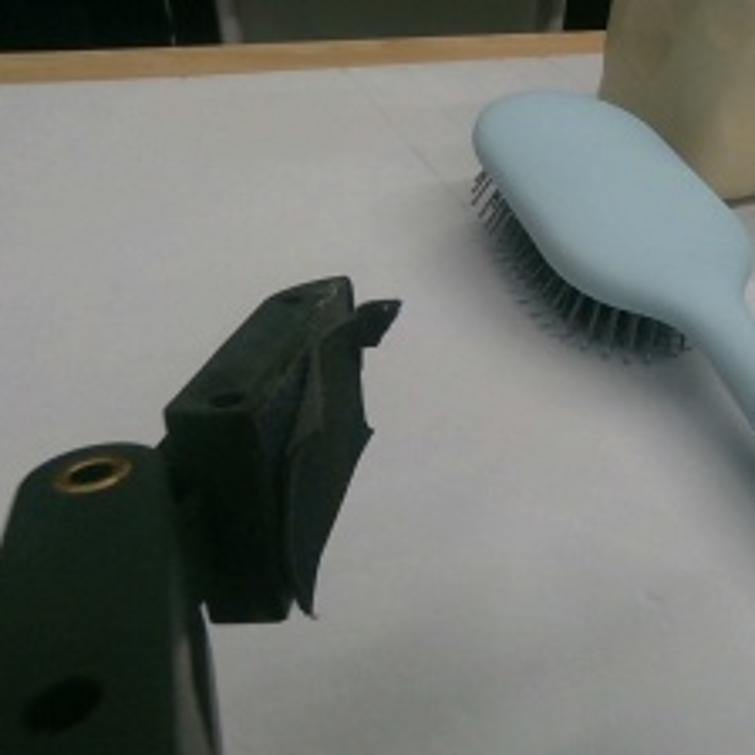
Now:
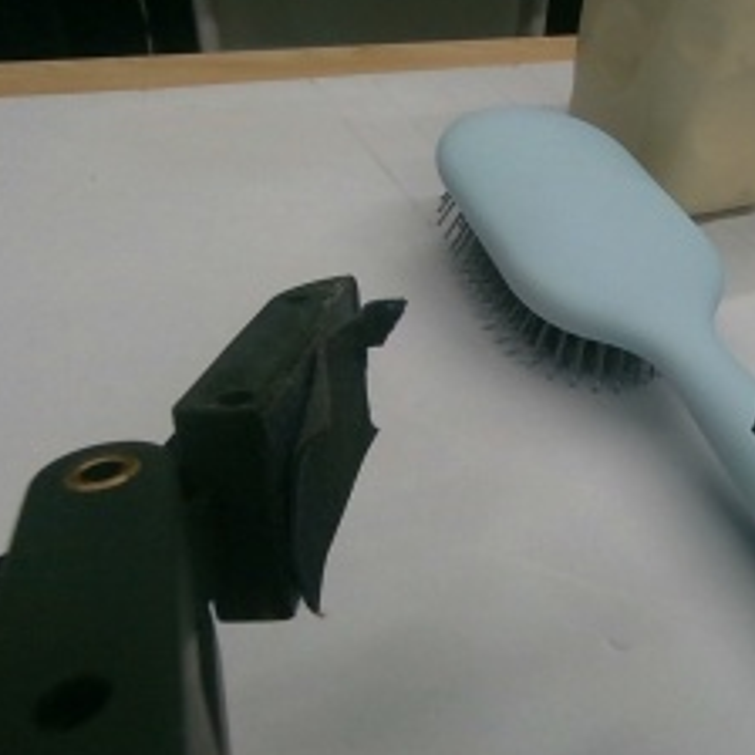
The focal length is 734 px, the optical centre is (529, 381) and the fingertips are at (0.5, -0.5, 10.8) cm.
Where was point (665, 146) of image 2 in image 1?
[694, 131]
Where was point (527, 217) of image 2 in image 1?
[563, 193]
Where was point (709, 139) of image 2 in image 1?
[738, 124]
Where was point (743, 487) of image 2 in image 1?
out of view
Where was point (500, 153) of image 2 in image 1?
[535, 134]
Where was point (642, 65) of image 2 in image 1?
[672, 53]
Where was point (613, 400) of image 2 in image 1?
[645, 371]
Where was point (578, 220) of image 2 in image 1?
[612, 197]
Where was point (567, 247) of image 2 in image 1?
[603, 222]
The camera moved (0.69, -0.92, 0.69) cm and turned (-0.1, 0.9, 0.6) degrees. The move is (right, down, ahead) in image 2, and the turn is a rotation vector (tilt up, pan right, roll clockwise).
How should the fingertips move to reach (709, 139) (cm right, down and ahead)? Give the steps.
In image 1: (738, 124)
Lens distortion: small, but the parallax is too slight for a reliable depth
Depth by eye ≈ 27.9 cm
Right of the camera = (x − centre x) × depth ÷ focal length = (709 − 529) × 27.9 ÷ 734 = 6.8 cm
Down from the camera = (y − centre y) × depth ÷ focal length = (139 − 381) × 27.9 ÷ 734 = -9.2 cm
From the fingertips = (right, down, depth) − fingertips = (6.8, -9.2, 27.9) − (0.5, -0.5, 10.8) = (6.3, -8.7, 17.1) cm
Between the fingers? no
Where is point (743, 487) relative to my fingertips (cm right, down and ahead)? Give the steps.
In image 1: out of view, so can't triangulate
Depth by eye ≈ 17.7 cm
Right of the camera = (x − centre x) × depth ÷ focal length = (743 − 529) × 17.7 ÷ 734 = 5.2 cm
Down from the camera = (y − centre y) × depth ÷ focal length = (487 − 381) × 17.7 ÷ 734 = 2.6 cm
From the fingertips = (right, down, depth) − fingertips = (5.2, 2.6, 17.7) − (0.5, -0.5, 10.8) = (4.7, 3.1, 6.9) cm
Between the fingers? no
